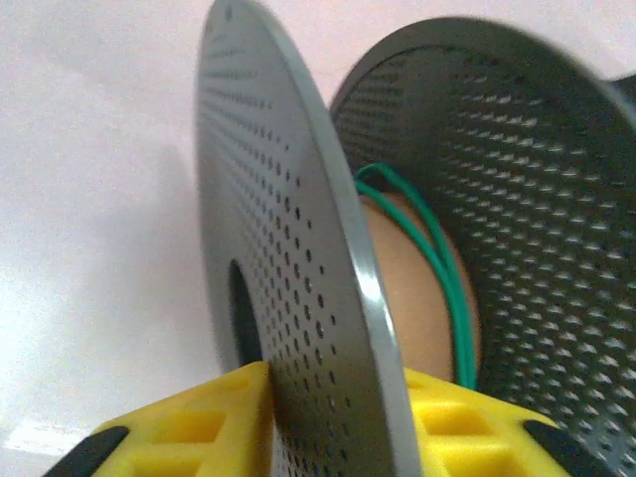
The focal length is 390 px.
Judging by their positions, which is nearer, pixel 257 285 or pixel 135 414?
pixel 135 414

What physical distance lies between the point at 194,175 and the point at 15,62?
9.4cm

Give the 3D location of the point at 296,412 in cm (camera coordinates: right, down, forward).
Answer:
(-0.4, 3.5, 7.9)

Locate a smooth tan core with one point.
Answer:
(407, 289)

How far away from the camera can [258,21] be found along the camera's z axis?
70mm

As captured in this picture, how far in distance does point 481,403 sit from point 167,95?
0.208 meters

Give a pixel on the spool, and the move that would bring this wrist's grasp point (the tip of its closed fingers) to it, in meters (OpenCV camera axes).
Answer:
[279,248], offset (-0.009, -0.033, -0.015)

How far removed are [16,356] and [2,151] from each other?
0.319ft

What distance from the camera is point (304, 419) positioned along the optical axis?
78mm

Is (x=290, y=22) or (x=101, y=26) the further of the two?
(x=290, y=22)

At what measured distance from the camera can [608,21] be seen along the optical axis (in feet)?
1.230

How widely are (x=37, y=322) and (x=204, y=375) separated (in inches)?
3.46

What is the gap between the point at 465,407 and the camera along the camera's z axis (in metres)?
0.071

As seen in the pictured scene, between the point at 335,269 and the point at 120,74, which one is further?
the point at 120,74

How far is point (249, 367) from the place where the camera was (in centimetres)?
8.8

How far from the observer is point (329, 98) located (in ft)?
0.827

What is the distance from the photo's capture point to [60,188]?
7.51 inches

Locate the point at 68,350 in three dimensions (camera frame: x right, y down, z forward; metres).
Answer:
(-0.126, 0.056, 0.194)

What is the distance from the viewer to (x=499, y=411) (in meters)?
0.068
